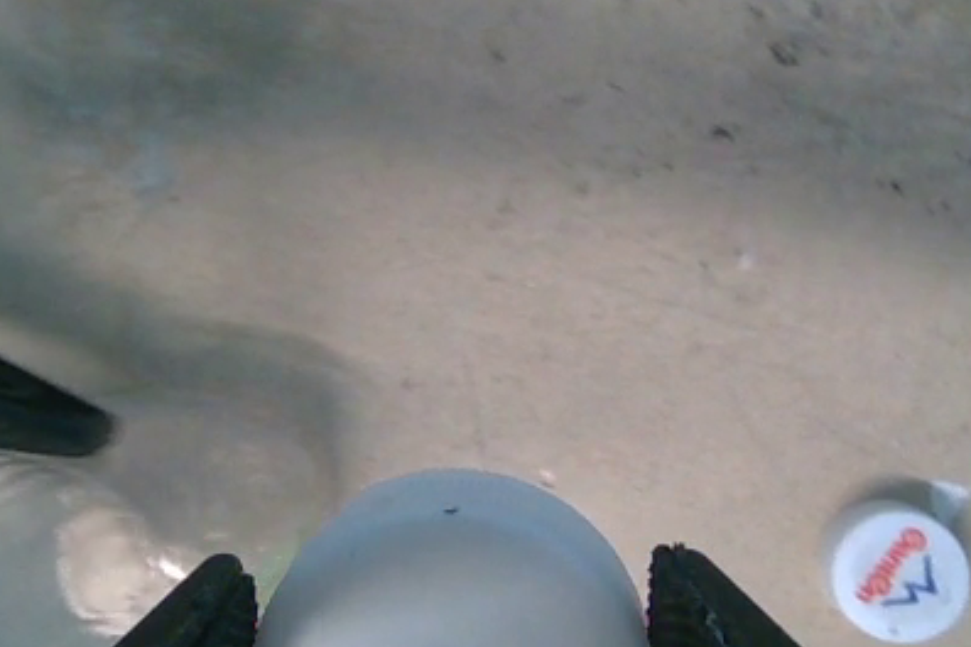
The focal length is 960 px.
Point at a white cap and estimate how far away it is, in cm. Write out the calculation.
Position in the image: (898, 564)
Edge pixels: (899, 503), (899, 643)
Apparent size = 643 - 503 = 140 px
True size ~ 3.2 cm
Distance = focal length * true size / apparent size = 960 * 3.2 / 140 = 21.9 cm
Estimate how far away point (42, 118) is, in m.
0.27
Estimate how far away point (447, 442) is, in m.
0.25
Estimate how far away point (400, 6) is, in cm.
26.2
